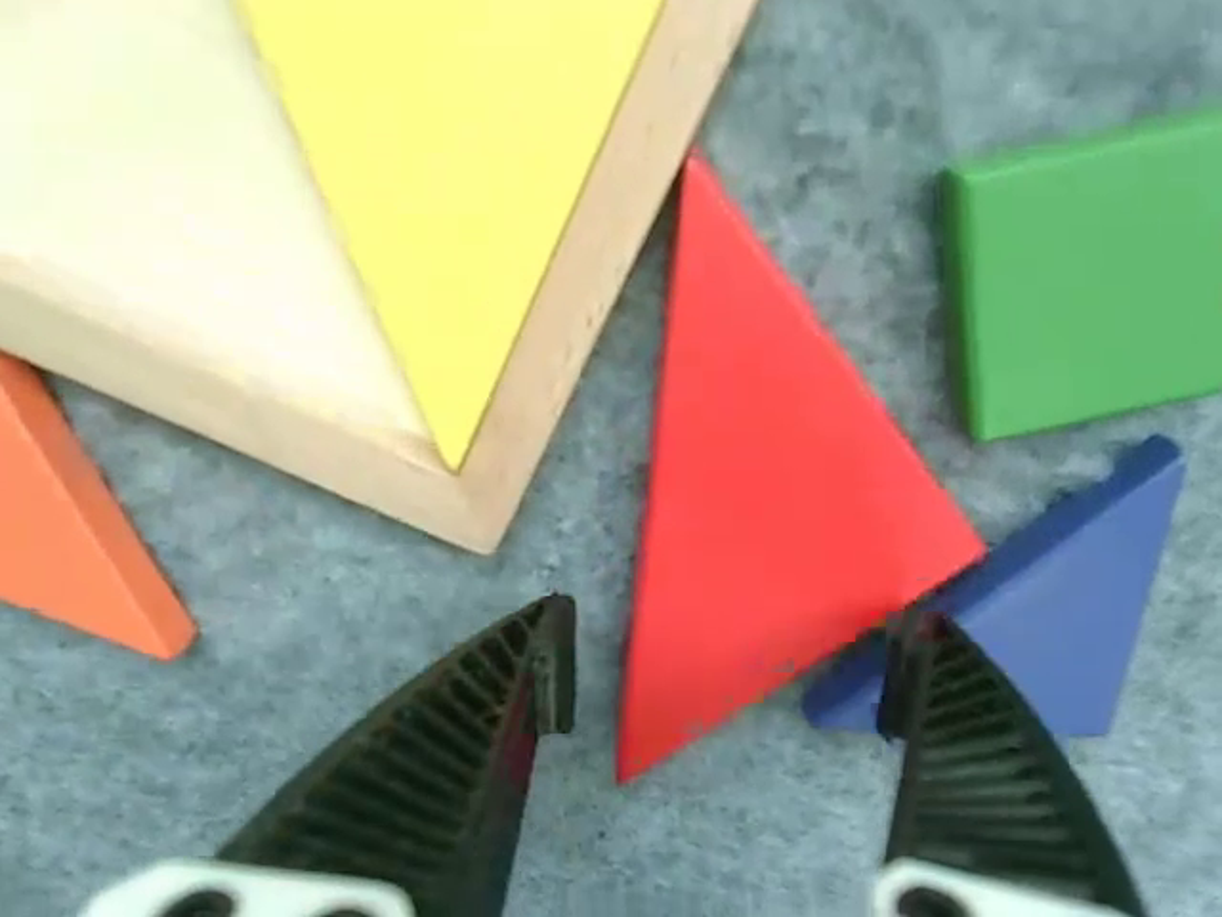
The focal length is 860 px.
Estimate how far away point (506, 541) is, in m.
0.132
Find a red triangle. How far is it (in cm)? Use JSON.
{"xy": [766, 495], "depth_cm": 11.8}
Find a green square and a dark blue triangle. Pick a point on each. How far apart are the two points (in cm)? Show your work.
Green square: pixel (1089, 268), depth: about 10.5 cm
Dark blue triangle: pixel (1053, 612), depth: about 12.3 cm
Offset across the image: about 4.5 cm
Depth offset = 12.3 - 10.5 = 1.8 cm
Distance = sqrt(offset across the image^2 + depth offset^2) = sqrt(4.5^2 + 1.8^2) = 4.8 cm
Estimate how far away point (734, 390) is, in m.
0.112
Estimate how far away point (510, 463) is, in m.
0.118
